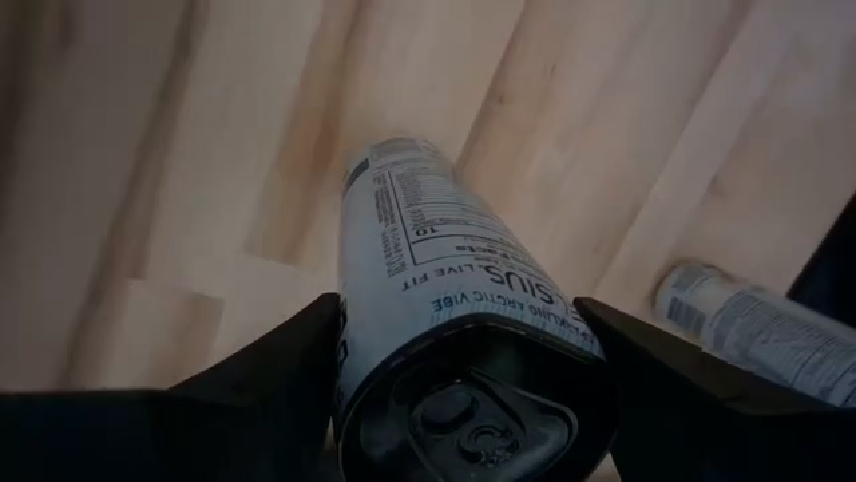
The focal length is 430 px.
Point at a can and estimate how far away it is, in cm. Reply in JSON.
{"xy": [476, 400], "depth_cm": 7.8}
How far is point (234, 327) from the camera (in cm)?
24.1
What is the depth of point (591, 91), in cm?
25.5
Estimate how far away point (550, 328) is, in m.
0.078
